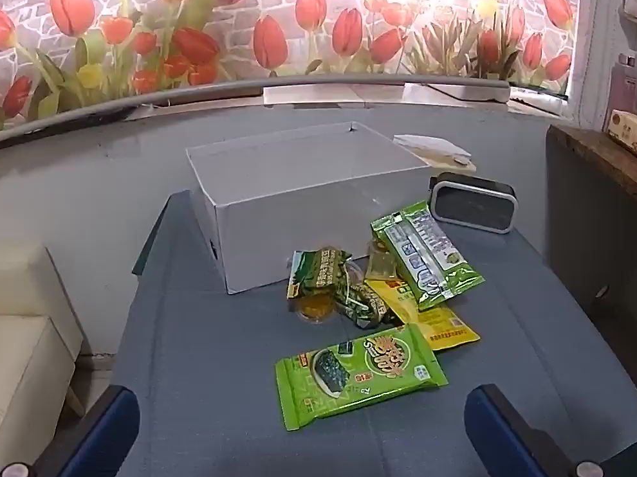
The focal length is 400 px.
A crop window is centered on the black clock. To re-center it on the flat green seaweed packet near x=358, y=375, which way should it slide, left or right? left
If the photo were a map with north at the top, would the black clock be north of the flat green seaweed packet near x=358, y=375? yes
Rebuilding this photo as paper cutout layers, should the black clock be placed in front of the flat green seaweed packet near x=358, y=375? no
